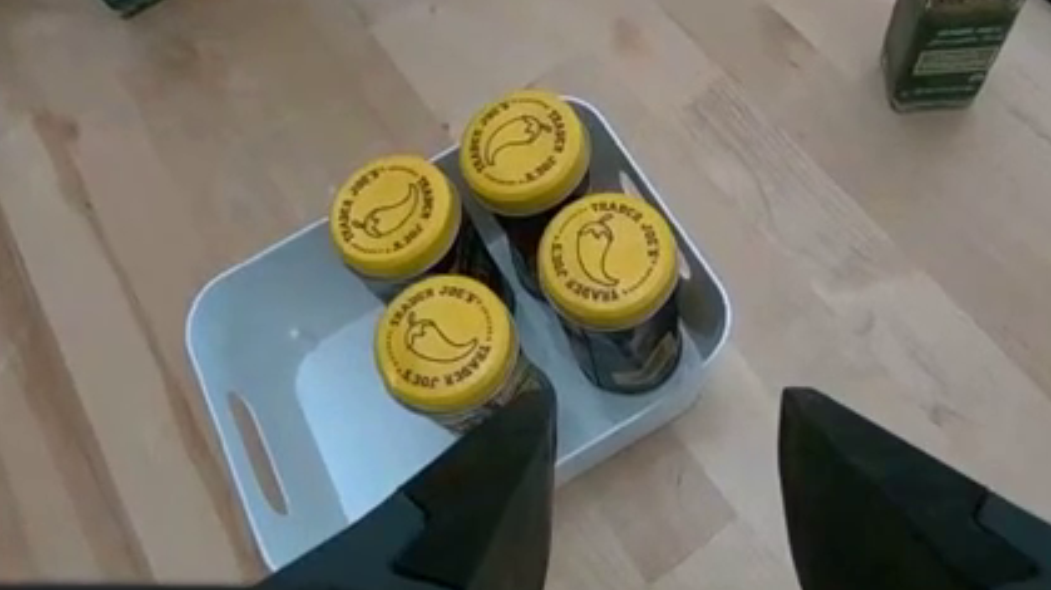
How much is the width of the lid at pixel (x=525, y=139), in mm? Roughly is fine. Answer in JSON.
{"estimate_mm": 48}
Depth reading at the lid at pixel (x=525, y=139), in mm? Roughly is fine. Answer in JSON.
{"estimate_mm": 306}
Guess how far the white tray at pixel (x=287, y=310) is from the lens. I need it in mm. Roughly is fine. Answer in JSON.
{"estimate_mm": 376}
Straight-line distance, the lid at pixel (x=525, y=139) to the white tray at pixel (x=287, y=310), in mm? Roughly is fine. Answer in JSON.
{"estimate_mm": 151}
